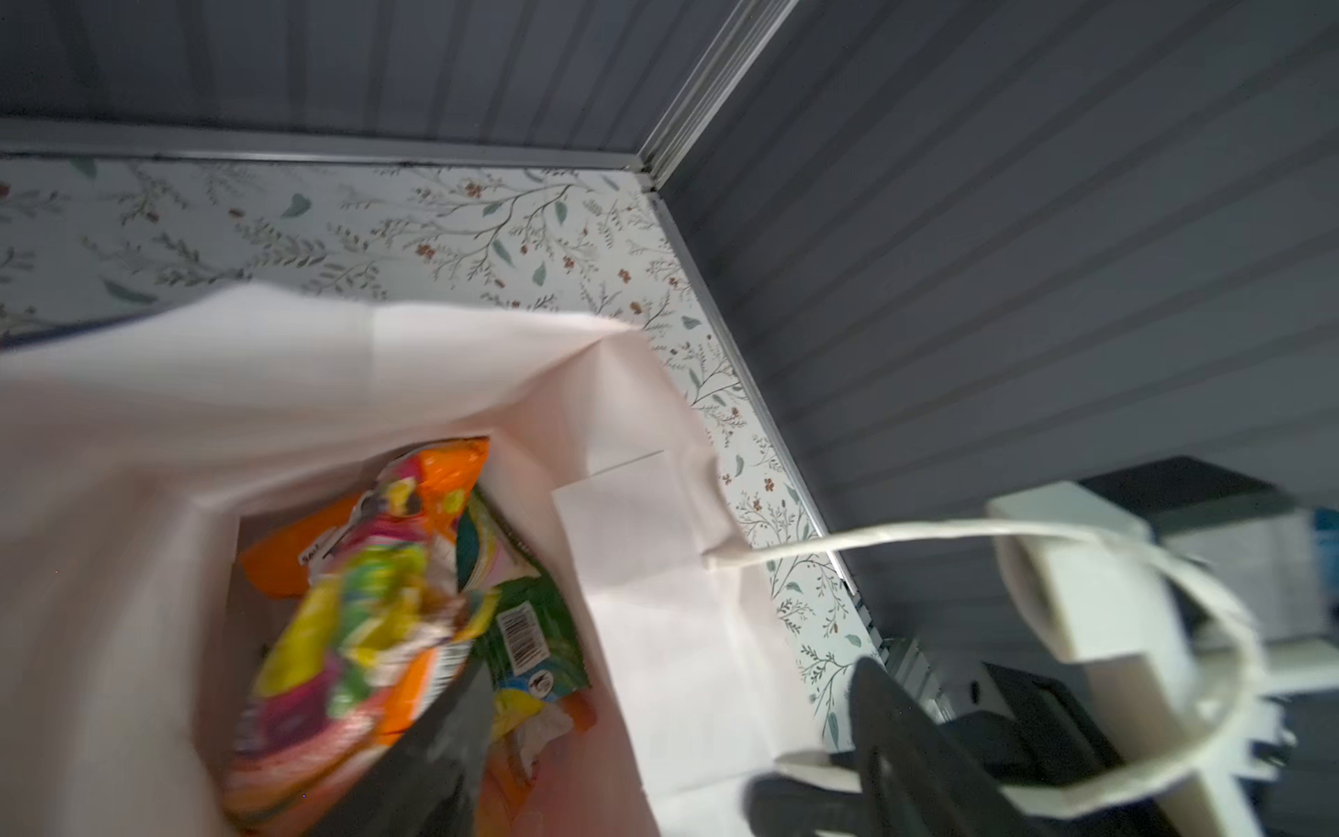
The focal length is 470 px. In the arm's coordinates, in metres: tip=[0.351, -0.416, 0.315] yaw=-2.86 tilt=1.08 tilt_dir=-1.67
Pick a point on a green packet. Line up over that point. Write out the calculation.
Green packet: pixel (527, 646)
Going straight down, the gripper lands at: (412, 685)
Gap right in the picture ≈ 0.030 m
Gap up in the picture ≈ 0.016 m
Picture right, in the arm's axes = (cos(yaw), sin(yaw)) = (cos(-2.86), sin(-2.86)) = (-0.961, -0.278)
Picture up, in the arm's axes = (-sin(yaw), cos(yaw)) = (0.278, -0.961)
Move = gap right × picture right + gap up × picture up = 0.030 × (-0.961, -0.278) + 0.016 × (0.278, -0.961) = (-0.024, -0.024) m
Goal = tip + move = (0.351, -0.416) + (-0.024, -0.024) = (0.327, -0.440) m
Distance to move = √((-0.024)² + (-0.024)²) = 0.034 m
Lined up already (within 0.02 m)? 0.034 ≥ 0.02, so no
